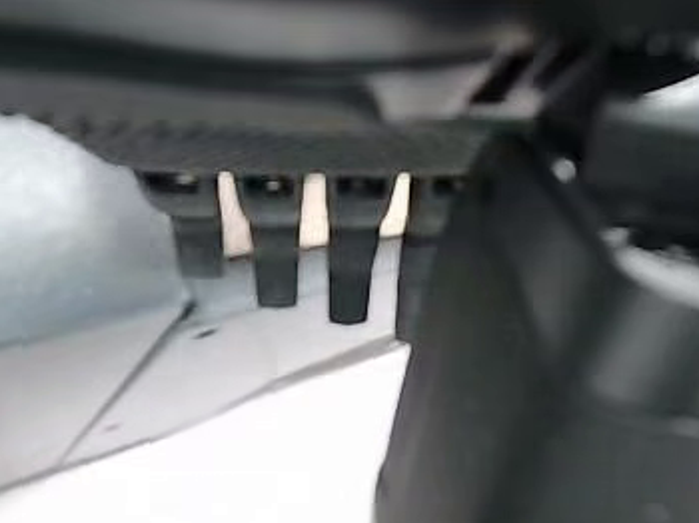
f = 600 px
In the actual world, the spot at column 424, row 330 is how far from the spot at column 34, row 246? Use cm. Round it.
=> Best guess: 16cm.
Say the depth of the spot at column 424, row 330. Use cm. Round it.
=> About 7cm.
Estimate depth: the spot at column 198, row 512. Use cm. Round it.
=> The camera is 56cm from the spot at column 198, row 512.
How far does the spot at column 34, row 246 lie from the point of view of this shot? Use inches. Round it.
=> The depth is 8in.
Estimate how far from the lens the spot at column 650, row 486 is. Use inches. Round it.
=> It's 2in away.
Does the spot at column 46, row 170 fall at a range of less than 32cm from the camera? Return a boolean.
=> True
